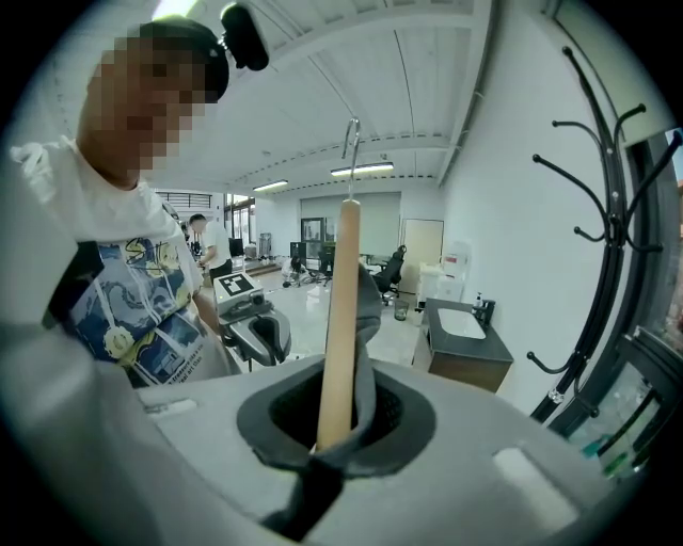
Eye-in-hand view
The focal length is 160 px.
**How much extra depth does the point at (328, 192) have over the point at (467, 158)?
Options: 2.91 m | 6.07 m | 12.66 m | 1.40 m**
2.91 m

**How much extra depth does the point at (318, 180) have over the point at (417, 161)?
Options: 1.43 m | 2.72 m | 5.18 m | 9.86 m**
1.43 m

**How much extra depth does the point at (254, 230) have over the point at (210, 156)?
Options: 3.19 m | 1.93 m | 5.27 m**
3.19 m

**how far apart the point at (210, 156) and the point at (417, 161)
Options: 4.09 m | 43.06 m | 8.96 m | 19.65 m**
4.09 m

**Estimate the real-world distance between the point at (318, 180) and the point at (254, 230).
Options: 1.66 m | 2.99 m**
2.99 m

